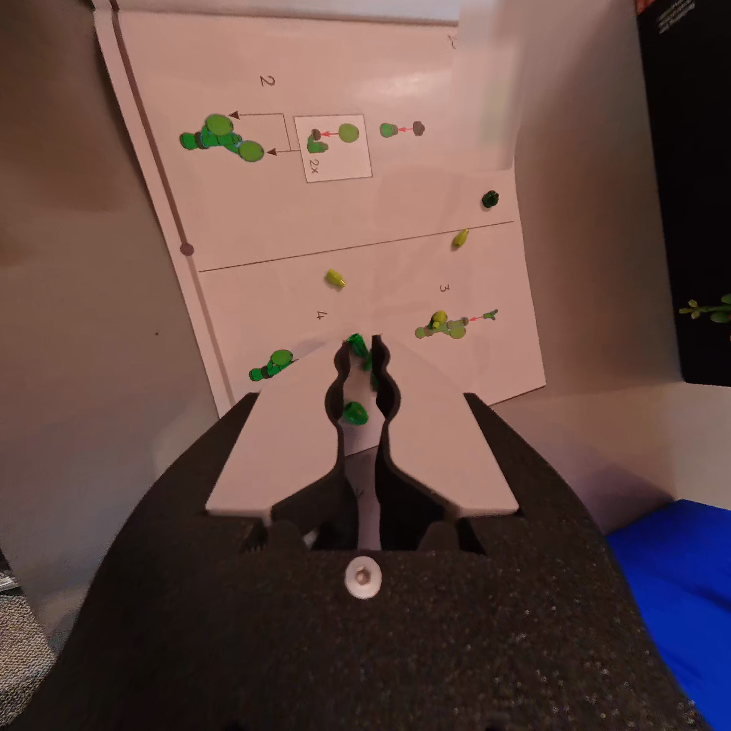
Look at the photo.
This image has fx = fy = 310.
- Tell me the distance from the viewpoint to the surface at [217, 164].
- Around 126 mm.
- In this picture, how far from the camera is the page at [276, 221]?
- I'd say 135 mm.
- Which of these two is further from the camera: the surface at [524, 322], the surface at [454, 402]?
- The surface at [524, 322] is further.
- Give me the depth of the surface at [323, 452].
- The camera is 75 mm from the surface at [323, 452].
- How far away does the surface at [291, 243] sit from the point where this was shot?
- 137 mm from the camera.
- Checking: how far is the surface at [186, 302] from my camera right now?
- Estimated at 127 mm.
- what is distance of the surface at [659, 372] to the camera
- 212 mm or so.
